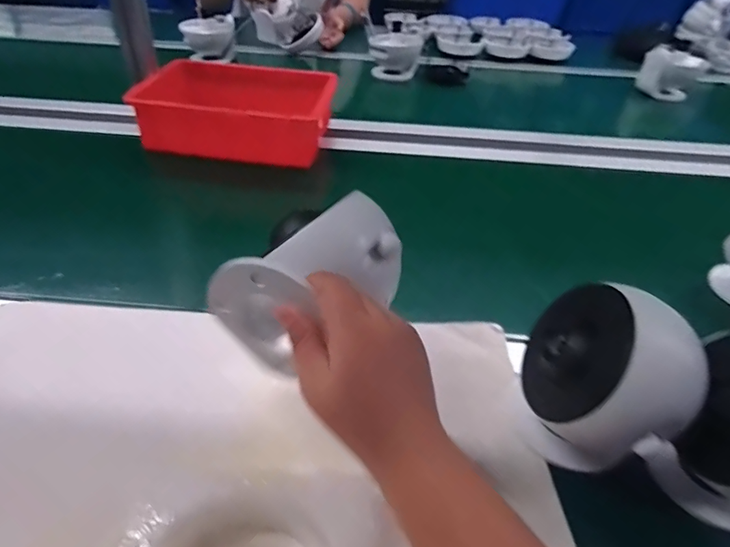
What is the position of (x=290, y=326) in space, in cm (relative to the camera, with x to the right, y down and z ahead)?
(-4.5, 3.1, 26.9)

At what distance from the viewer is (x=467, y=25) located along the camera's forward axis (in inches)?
53.63

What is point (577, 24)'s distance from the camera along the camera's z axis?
88.85 inches

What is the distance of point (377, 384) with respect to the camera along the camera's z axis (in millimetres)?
264

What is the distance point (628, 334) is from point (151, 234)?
2.332ft

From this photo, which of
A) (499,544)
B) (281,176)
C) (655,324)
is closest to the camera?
(499,544)

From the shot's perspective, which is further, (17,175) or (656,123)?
(656,123)

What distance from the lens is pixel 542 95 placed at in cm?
123.7

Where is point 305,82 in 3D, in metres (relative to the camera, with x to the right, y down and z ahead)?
(-0.100, -0.317, 0.760)

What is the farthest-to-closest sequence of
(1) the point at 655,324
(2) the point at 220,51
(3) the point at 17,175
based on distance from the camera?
1. (2) the point at 220,51
2. (3) the point at 17,175
3. (1) the point at 655,324

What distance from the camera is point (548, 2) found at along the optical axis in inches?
88.01

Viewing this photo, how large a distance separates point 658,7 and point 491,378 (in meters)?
2.45

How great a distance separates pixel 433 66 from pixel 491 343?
2.870 ft

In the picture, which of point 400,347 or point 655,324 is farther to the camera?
point 655,324

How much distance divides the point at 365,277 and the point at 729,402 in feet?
0.83

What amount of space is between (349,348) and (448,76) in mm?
1070

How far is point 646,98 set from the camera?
1.07 meters

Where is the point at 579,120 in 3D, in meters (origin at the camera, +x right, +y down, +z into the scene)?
(0.553, -0.399, 1.257)

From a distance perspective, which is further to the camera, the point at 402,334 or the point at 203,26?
the point at 203,26

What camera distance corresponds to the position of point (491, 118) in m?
1.27

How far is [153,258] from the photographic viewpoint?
775mm

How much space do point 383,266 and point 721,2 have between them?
1.43m

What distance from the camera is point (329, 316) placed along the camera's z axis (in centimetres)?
25.7
